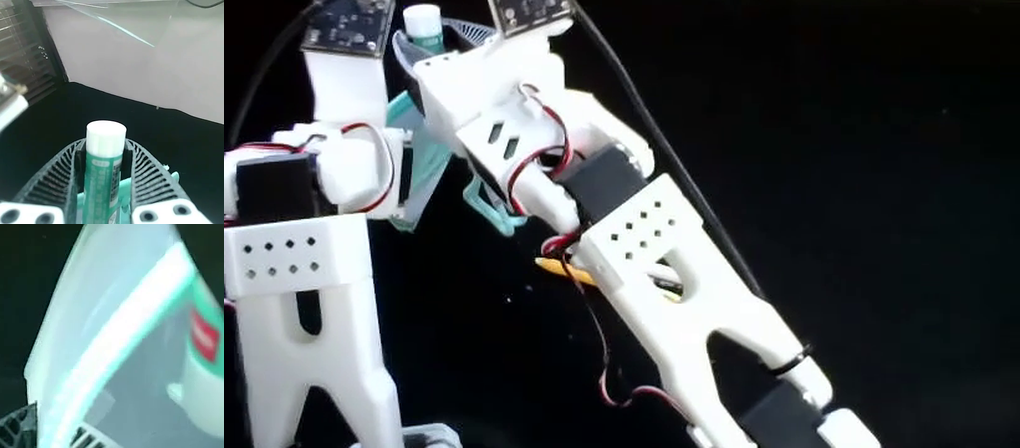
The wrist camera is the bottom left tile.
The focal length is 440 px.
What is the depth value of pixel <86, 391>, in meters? ~0.086 m
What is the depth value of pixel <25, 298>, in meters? ~0.262 m
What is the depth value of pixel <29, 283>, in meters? ~0.263 m
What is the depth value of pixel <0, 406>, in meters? ~0.259 m
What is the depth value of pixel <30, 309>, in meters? ~0.262 m
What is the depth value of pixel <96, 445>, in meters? ~0.104 m
